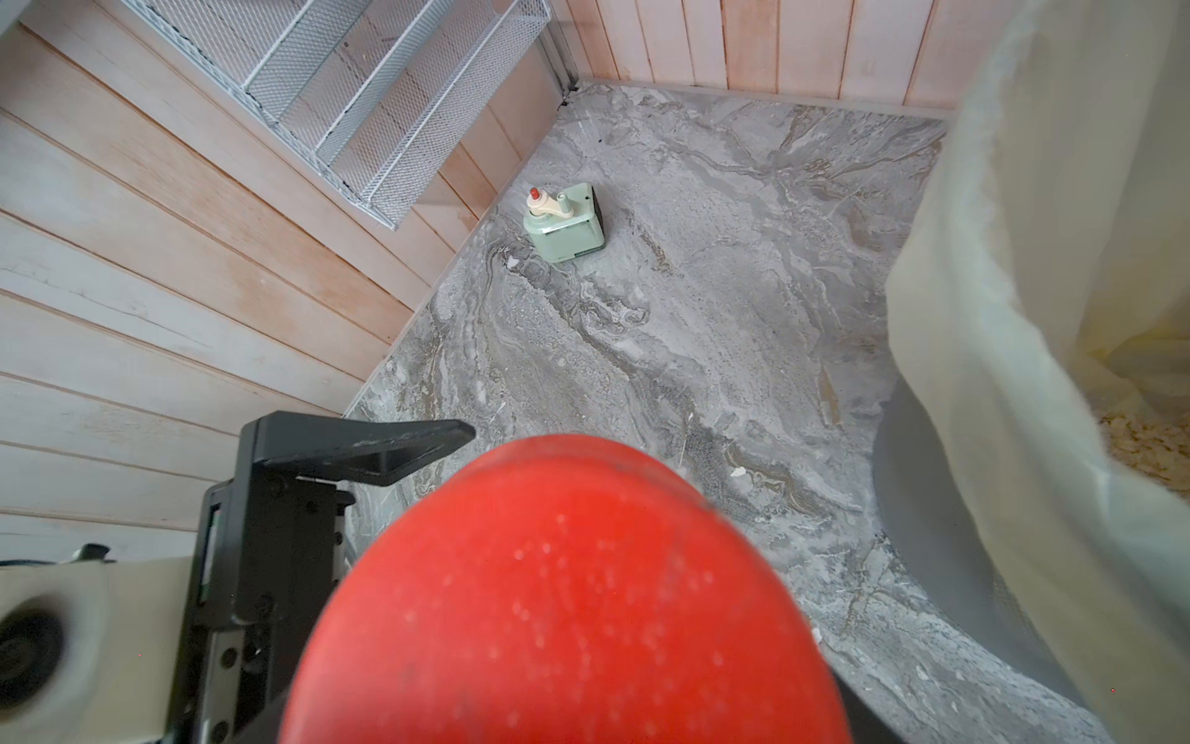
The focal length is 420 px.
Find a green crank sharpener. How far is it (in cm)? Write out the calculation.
Position in the image: (564, 223)
Opposite edges: (524, 228), (600, 216)
Apparent size = √((600 − 524)² + (228 − 216)²) = 77 px
Actual size ≈ 9.0 cm
Depth = focal length × actual size ÷ apparent size = 420 × 9.0 ÷ 77 = 49.1 cm
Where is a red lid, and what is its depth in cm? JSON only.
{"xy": [510, 633], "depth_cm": 4.9}
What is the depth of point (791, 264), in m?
0.410
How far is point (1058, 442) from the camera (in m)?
0.077
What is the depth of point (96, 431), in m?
0.491
